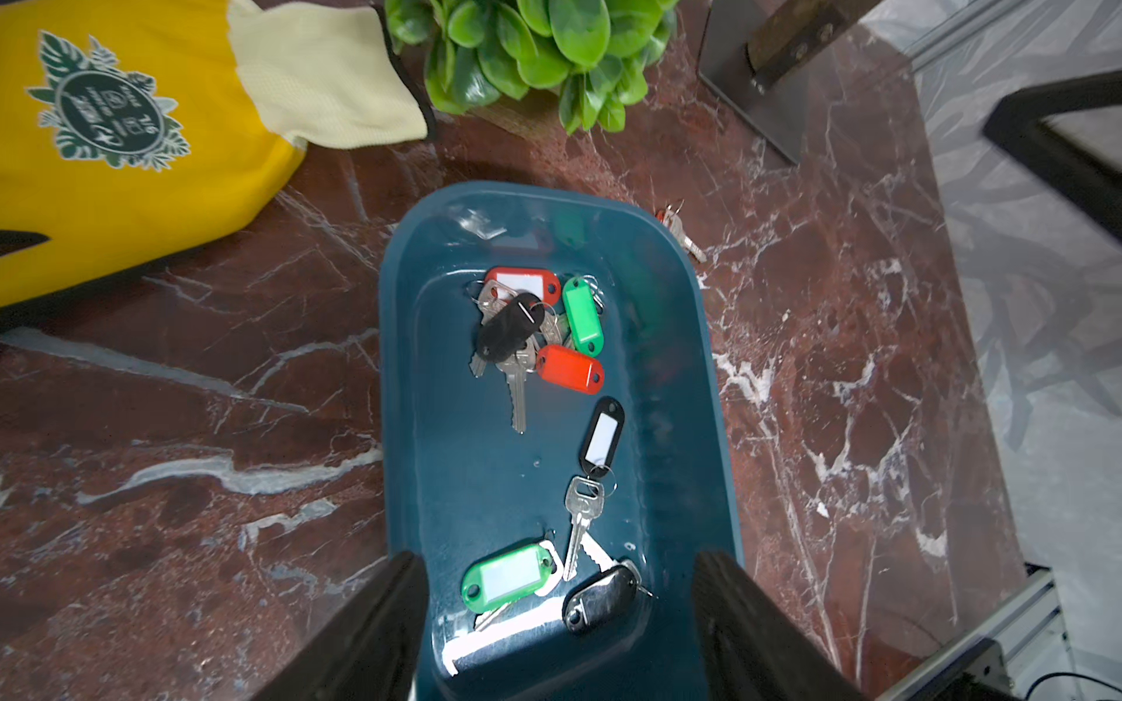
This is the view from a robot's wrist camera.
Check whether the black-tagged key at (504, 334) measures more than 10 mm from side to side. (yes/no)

Yes

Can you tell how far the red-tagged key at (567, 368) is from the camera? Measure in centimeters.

24.0

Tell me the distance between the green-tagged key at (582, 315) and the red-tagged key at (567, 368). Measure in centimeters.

3.5

